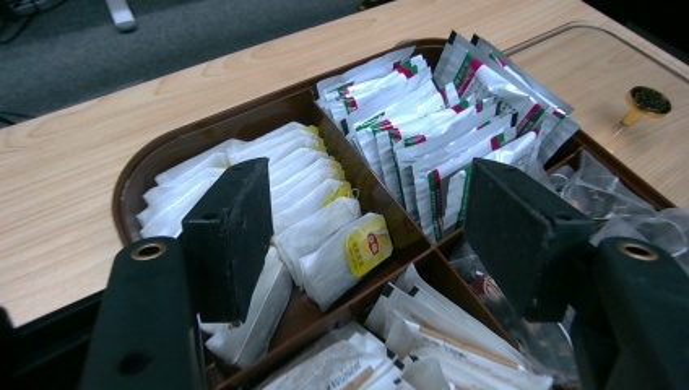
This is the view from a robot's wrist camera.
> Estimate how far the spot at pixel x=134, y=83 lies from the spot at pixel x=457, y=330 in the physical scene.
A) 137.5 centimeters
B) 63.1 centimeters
A)
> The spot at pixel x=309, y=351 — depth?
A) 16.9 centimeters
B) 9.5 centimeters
A)
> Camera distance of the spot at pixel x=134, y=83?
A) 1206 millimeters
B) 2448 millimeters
A)
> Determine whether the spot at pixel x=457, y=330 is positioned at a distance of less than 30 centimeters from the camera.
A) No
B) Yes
B)
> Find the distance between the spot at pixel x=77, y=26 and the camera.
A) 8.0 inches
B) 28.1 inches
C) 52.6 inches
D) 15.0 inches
C)
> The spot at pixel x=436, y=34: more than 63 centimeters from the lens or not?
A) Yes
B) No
B)
